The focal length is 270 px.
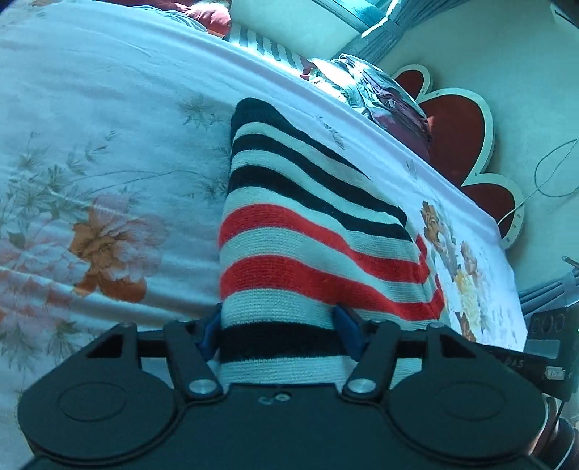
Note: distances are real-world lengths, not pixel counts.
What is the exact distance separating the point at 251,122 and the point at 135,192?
4.02 inches

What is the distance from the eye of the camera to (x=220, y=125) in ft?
0.753

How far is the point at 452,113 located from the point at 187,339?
1.699m

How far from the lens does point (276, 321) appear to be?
0.380 ft

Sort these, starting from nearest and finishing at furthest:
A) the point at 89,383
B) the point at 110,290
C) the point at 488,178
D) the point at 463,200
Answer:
the point at 89,383 → the point at 110,290 → the point at 463,200 → the point at 488,178

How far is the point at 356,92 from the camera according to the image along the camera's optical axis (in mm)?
955

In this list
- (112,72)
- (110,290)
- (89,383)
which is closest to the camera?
(89,383)

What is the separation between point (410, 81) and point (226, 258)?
6.510ft

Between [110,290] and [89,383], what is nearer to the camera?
[89,383]

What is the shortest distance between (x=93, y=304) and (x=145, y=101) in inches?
6.93

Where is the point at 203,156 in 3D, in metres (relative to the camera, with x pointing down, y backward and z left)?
(-0.072, -0.203, 0.064)

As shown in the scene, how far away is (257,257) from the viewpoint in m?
0.131

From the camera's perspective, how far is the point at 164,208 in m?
0.164

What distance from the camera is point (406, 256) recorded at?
0.713ft

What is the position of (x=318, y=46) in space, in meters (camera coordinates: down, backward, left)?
(-1.323, -1.426, -0.231)

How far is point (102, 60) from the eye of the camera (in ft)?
0.573

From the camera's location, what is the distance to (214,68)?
10.61 inches

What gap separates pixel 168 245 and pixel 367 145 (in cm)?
36.3

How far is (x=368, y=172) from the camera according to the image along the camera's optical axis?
0.360m

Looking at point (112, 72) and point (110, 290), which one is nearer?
point (110, 290)

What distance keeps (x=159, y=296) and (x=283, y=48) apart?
1.713 metres

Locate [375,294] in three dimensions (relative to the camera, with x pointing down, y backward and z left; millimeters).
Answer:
(32, -169, -60)
